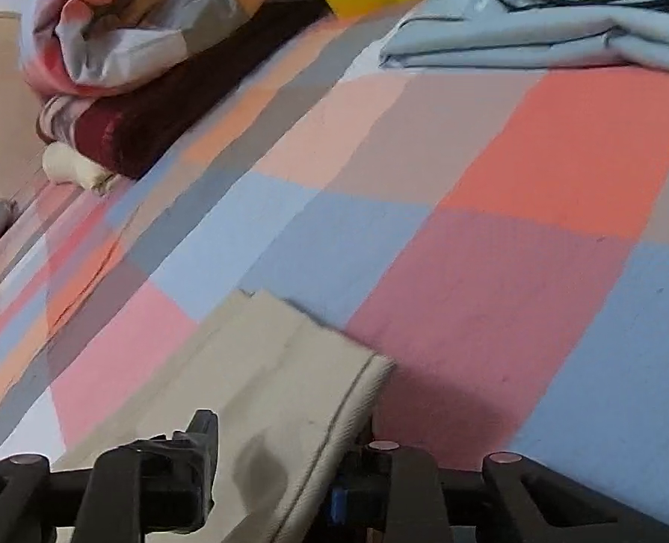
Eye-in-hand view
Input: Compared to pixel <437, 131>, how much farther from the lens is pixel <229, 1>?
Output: 30.9 cm
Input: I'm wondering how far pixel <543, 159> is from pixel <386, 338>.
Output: 9.6 cm
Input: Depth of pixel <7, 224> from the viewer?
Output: 128.9 cm
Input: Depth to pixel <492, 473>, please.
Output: 8.7 cm
